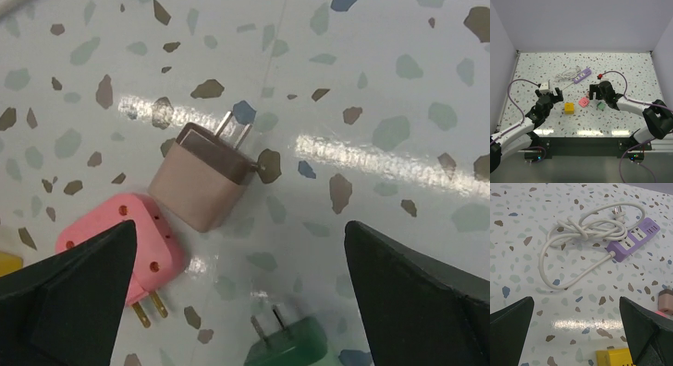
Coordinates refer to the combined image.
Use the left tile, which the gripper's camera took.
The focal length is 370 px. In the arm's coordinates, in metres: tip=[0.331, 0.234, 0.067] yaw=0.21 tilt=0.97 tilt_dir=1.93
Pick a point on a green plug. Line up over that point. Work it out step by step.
Green plug: pixel (296, 362)
Going straight down, the gripper lands at: (262, 227)
Error right in the picture ~ 0.020 m
Error up in the picture ~ -0.064 m
Picture right, in the arm's axes = (cos(yaw), sin(yaw)) = (cos(0.21), sin(0.21)) = (0.978, 0.208)
Picture up, in the arm's axes = (-sin(yaw), cos(yaw)) = (-0.208, 0.978)
Move = error right * picture right + error up * picture up = 0.020 * (0.978, 0.208) + (-0.064) * (-0.208, 0.978) = (0.033, -0.058) m
New position = tip + move = (0.331, 0.234) + (0.033, -0.058) = (0.364, 0.176) m
Distance to move = sqrt(0.033**2 + (-0.058)**2) = 0.067 m
Lined up before moving (within 0.02 m)? 0.067 >= 0.02, so no
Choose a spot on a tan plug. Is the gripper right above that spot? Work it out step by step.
Tan plug: pixel (201, 179)
Going straight down, the gripper lands at: (262, 227)
Error right in the picture ~ -0.026 m
Error up in the picture ~ 0.024 m
Picture right, in the arm's axes = (cos(yaw), sin(yaw)) = (cos(0.21), sin(0.21)) = (0.978, 0.208)
Picture up, in the arm's axes = (-sin(yaw), cos(yaw)) = (-0.208, 0.978)
Move = error right * picture right + error up * picture up = -0.026 * (0.978, 0.208) + 0.024 * (-0.208, 0.978) = (-0.030, 0.018) m
New position = tip + move = (0.331, 0.234) + (-0.030, 0.018) = (0.301, 0.252) m
Distance to move = sqrt((-0.030)**2 + 0.018**2) = 0.035 m
Lined up (within 0.02 m)? 0.035 >= 0.02, so no
